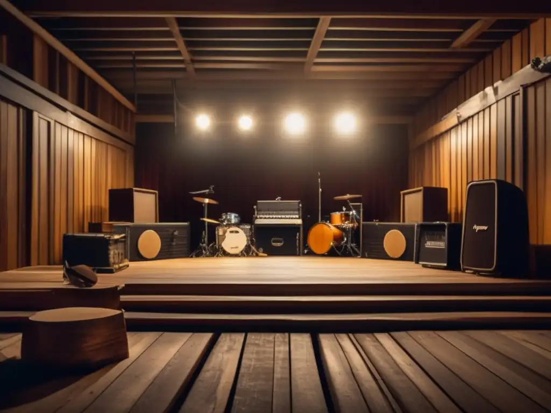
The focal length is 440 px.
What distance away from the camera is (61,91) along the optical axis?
19.7ft

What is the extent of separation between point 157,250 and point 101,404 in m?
4.92

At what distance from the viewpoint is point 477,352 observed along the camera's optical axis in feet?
8.86

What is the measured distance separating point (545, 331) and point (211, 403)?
2.67 metres

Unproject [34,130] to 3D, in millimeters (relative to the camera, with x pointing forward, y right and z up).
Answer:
(5344, -2932, 927)

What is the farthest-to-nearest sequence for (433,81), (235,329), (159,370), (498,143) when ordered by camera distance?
(433,81)
(498,143)
(235,329)
(159,370)

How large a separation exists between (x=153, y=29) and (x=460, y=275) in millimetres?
4730

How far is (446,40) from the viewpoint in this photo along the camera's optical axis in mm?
5855

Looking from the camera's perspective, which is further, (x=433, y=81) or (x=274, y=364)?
(x=433, y=81)

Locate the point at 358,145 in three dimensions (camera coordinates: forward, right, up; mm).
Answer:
(9039, 1712, 1258)

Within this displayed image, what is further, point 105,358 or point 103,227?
point 103,227

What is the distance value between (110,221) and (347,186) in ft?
15.4

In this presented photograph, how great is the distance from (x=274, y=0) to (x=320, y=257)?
438cm

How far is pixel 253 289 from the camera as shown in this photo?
376 cm

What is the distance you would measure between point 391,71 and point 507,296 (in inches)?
179

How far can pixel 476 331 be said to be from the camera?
3.26 meters

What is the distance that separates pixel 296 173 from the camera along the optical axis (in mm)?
9031

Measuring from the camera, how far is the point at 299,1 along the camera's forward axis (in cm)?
426

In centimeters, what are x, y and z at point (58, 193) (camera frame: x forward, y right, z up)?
(589, -292, 18)

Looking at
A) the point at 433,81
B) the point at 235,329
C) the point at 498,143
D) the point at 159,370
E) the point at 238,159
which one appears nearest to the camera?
the point at 159,370

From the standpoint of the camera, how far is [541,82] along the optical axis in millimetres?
4879

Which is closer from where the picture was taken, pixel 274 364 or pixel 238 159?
pixel 274 364

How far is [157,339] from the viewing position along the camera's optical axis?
3000 mm
